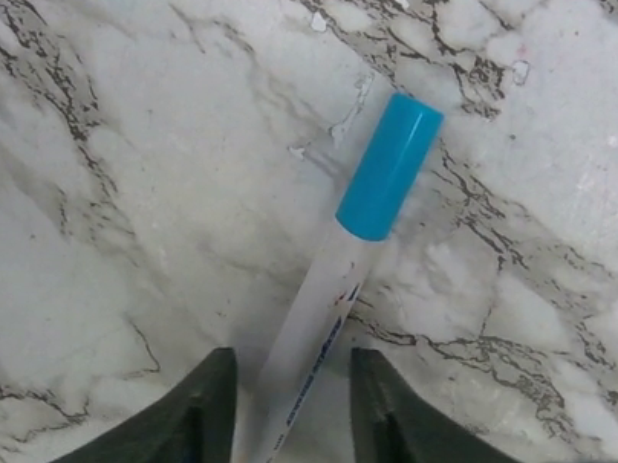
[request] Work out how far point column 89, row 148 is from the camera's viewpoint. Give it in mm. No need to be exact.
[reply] Somewhere near 143 millimeters.
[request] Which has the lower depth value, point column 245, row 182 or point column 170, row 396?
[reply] Point column 170, row 396, it seems.
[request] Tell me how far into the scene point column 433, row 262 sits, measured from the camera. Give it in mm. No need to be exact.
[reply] It's roughly 141 millimeters from the lens.
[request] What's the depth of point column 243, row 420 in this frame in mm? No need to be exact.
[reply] 155 millimeters, roughly.
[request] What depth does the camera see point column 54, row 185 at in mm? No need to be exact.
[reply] I'd say 146 millimeters.
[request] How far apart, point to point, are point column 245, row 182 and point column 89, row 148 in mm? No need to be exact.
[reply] I'd say 37 millimeters.
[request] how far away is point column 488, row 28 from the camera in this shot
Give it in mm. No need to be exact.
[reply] 128 millimeters, roughly.
